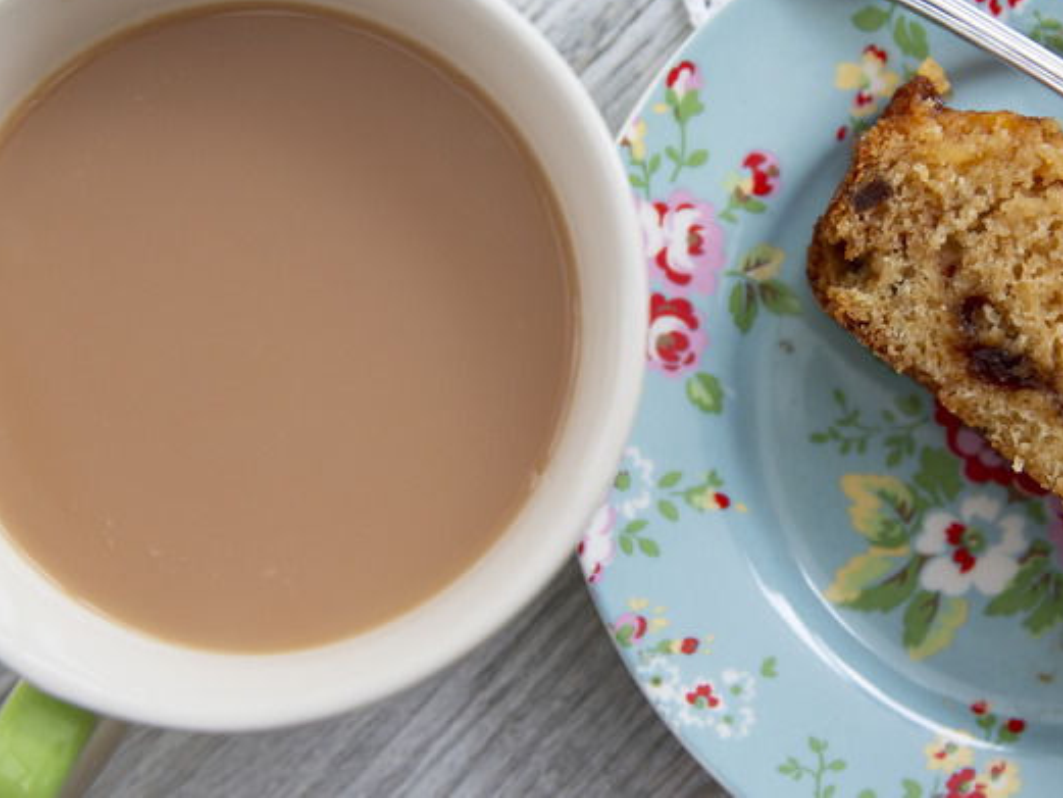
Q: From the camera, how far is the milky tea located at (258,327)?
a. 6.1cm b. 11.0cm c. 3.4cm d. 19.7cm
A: d
